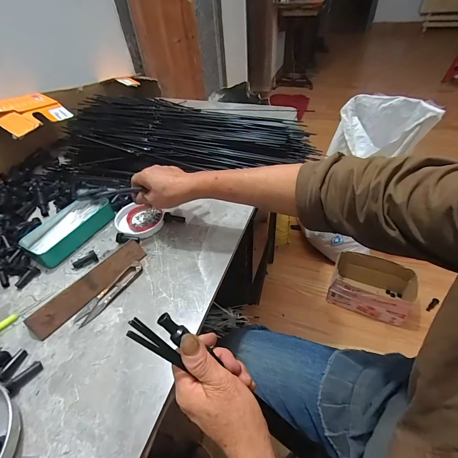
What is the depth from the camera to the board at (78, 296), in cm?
41.5
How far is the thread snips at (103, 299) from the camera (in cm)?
41.3
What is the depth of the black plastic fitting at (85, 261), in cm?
45.5
